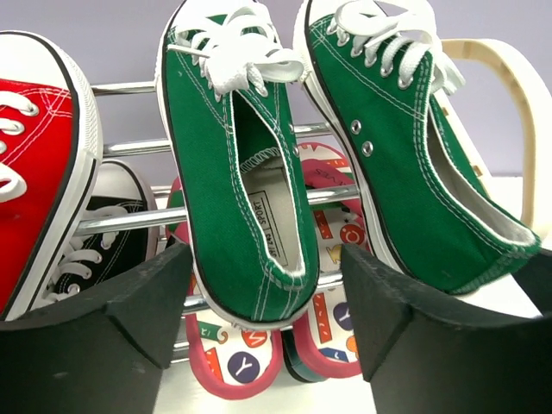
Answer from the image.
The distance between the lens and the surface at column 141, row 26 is 34.5 centimetres.
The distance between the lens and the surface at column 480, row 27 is 39.0 centimetres.
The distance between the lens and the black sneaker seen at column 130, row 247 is 32.6 centimetres.
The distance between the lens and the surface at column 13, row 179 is 14.3 centimetres.
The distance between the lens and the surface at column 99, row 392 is 7.9 centimetres.
